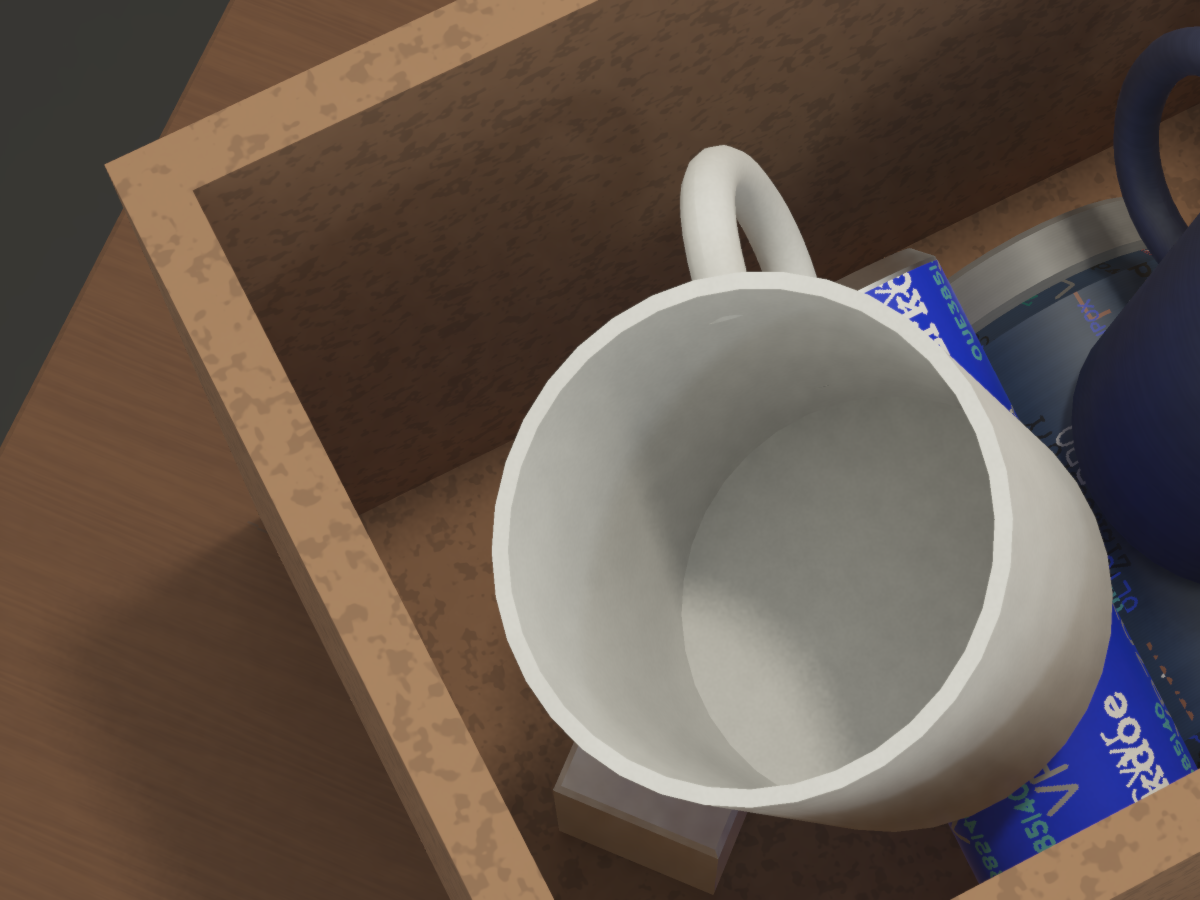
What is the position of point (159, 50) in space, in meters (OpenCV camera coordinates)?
(-0.246, -0.223, 1.581)

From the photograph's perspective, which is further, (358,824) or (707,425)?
(358,824)

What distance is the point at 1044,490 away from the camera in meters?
0.505

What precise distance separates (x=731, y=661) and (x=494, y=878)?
0.121m

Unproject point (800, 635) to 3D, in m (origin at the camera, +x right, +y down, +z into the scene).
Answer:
(0.041, 0.038, 0.579)

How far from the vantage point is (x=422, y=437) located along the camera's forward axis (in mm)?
692

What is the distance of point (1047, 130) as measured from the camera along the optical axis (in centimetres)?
71.4

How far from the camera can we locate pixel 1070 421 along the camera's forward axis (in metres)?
0.637

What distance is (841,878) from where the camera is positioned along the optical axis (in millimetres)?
690

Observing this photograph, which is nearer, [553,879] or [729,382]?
[729,382]

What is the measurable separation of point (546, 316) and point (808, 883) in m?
0.154

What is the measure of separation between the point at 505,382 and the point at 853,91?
0.117 metres

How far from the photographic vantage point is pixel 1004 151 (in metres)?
0.712

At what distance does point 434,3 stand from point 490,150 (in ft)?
0.719

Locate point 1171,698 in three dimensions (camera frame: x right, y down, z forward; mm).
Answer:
(126, 55, 623)

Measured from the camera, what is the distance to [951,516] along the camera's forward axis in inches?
22.55

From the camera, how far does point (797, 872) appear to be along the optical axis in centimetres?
69.1

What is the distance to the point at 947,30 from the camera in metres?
0.622

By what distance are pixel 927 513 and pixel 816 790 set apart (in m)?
0.119

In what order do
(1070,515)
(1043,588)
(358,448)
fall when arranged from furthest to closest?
(358,448)
(1070,515)
(1043,588)

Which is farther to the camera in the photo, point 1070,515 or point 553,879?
point 553,879

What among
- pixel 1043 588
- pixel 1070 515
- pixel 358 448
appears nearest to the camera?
pixel 1043 588

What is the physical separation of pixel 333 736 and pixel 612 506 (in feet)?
0.621
